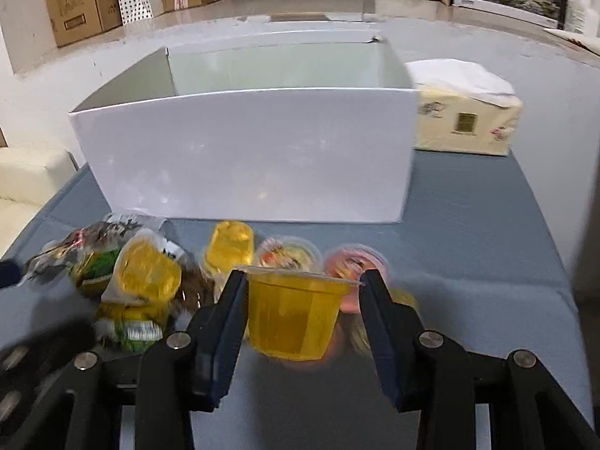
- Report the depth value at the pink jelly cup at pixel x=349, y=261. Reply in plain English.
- Somewhere near 20.4 centimetres.
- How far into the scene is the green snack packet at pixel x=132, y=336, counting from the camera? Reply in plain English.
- Close to 17.5 centimetres.
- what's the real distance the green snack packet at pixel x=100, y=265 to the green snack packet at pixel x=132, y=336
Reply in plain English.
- That's roughly 6.4 centimetres.
